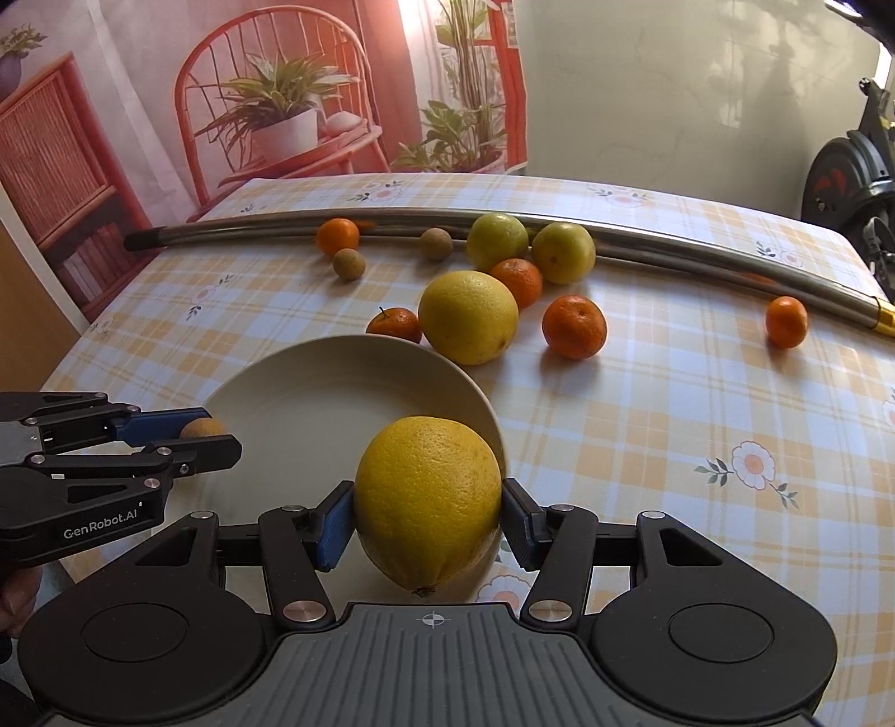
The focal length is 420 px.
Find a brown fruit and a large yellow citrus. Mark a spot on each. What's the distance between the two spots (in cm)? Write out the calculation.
Brown fruit: at (349, 263), depth ~ 32.4 cm
Large yellow citrus: at (427, 480), depth ~ 11.2 cm
Gap in the image plane ~ 14.2 cm
Depth gap = 32.4 - 11.2 = 21.2 cm
Straight-line distance = sqrt(gap in the image plane**2 + depth gap**2) = sqrt(14.2**2 + 21.2**2) = 25.5 cm
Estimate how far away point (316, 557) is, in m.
0.087
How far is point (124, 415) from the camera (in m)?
0.179
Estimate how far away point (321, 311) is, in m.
0.317
